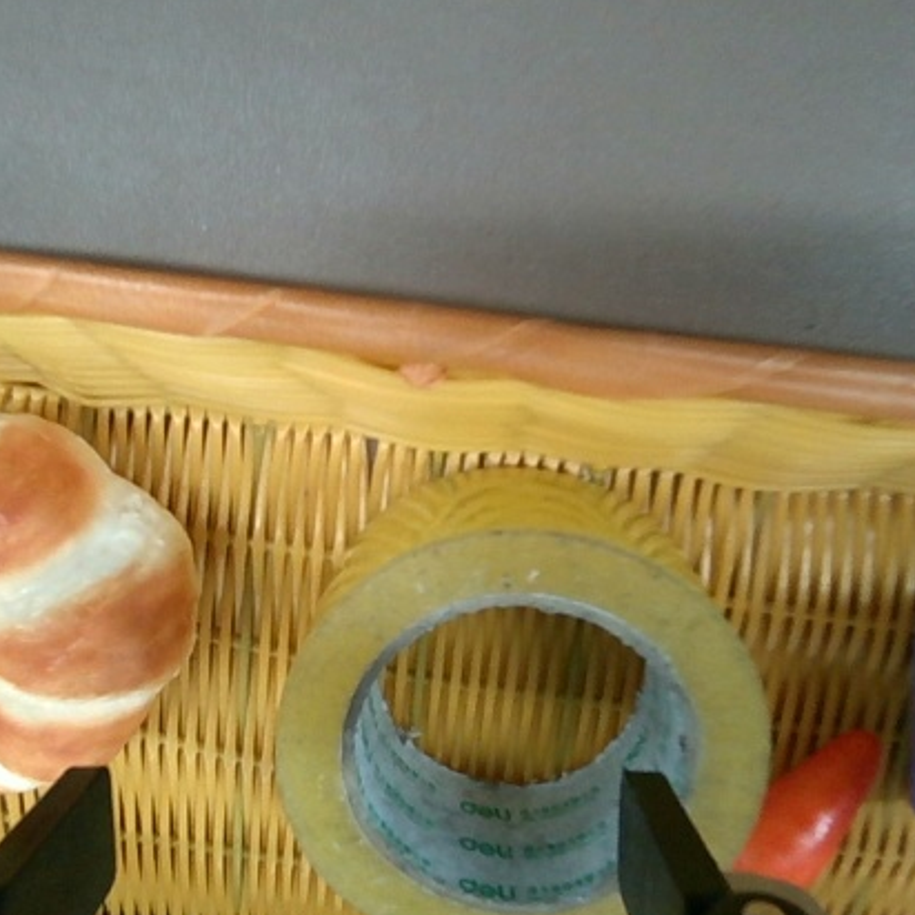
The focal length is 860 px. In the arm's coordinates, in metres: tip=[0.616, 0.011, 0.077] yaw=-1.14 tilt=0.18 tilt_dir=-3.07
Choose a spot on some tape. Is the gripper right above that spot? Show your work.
Tape: at (485, 873)
Going straight down, the gripper lands at: (401, 645)
Error right in the image: about 0.023 m
Error up in the image: about -0.045 m
Image right, in the arm's axes = (cos(yaw), sin(yaw)) = (cos(-1.14), sin(-1.14)) = (0.418, -0.909)
Image up, in the arm's axes = (-sin(yaw), cos(yaw)) = (0.909, 0.418)
Move = error right * image right + error up * image up = 0.023 * (0.418, -0.909) + (-0.045) * (0.909, 0.418) = (-0.031, -0.040) m
Goal = tip + move = (0.616, 0.011) + (-0.031, -0.040) = (0.585, -0.029) m
Distance to move = sqrt((-0.031)^2 + (-0.040)^2) = 0.051 m
Lined up (within 0.02 m)? 0.051 >= 0.02, so no
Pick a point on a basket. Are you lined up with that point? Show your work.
Basket: at (840, 496)
Going straight down, the gripper lands at: (401, 645)
Error right in the image: about 0.114 m
Error up in the image: about 0.043 m
Image right, in the arm's axes = (cos(yaw), sin(yaw)) = (cos(-1.14), sin(-1.14)) = (0.418, -0.909)
Image up, in the arm's axes = (-sin(yaw), cos(yaw)) = (0.909, 0.418)
Move = error right * image right + error up * image up = 0.114 * (0.418, -0.909) + 0.043 * (0.909, 0.418) = (0.087, -0.086) m
Goal = tip + move = (0.616, 0.011) + (0.087, -0.086) = (0.703, -0.075) m
Distance to move = sqrt(0.087^2 + (-0.086)^2) = 0.122 m
Lined up (within 0.02 m)? 0.122 >= 0.02, so no
